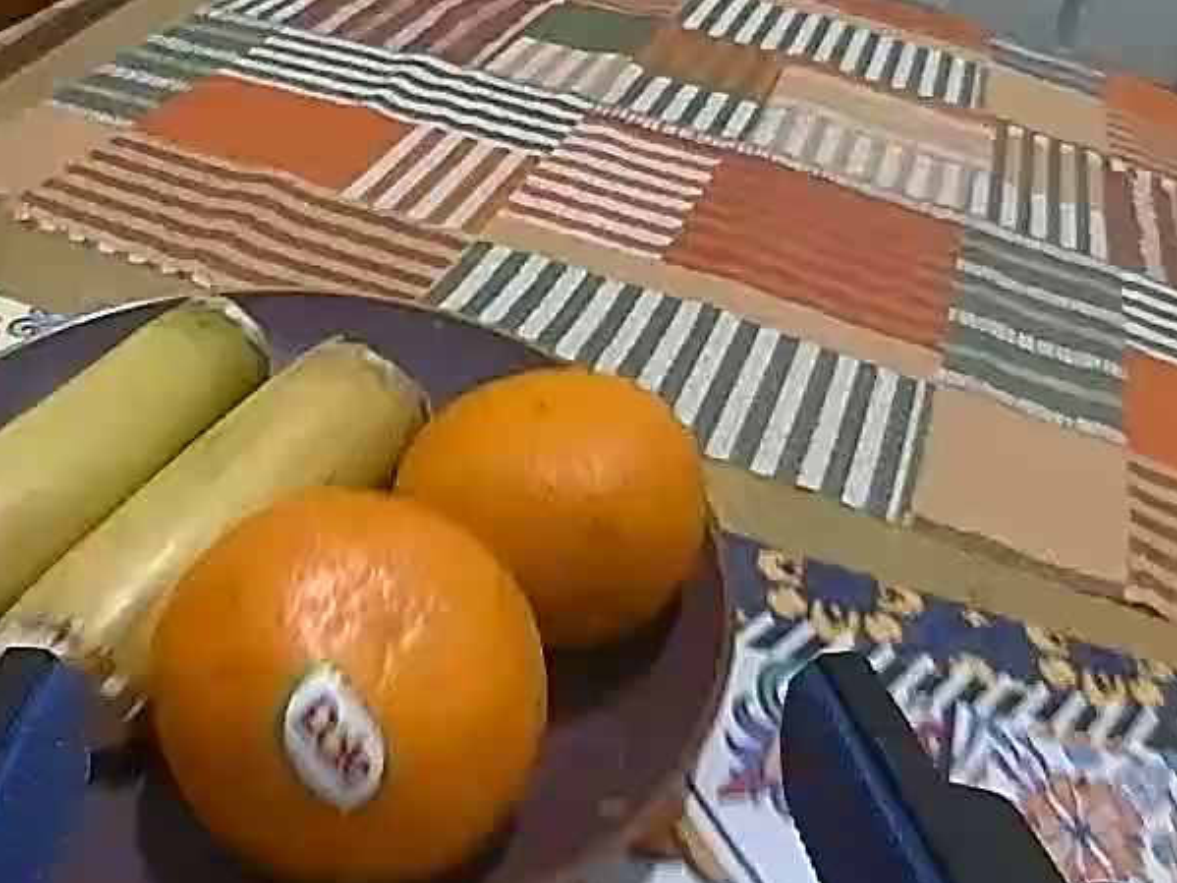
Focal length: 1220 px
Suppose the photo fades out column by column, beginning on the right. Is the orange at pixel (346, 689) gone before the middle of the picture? no
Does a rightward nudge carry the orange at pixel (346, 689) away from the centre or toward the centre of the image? toward the centre
